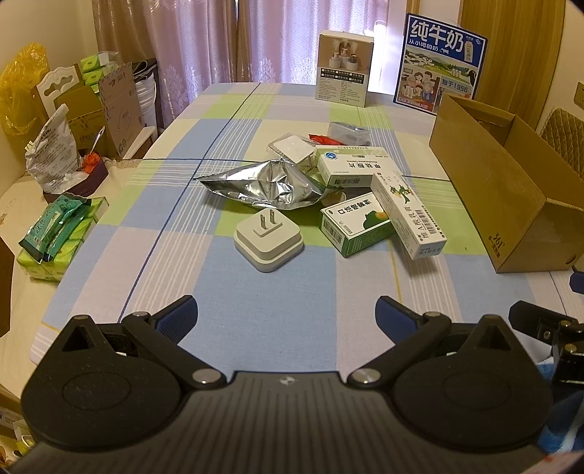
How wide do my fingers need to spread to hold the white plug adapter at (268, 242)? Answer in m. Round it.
About 0.07 meters

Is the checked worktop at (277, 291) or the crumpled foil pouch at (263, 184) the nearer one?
The checked worktop

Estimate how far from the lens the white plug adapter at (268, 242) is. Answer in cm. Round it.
About 28 centimeters

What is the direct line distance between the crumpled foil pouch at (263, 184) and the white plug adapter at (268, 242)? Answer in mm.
About 84 millimeters

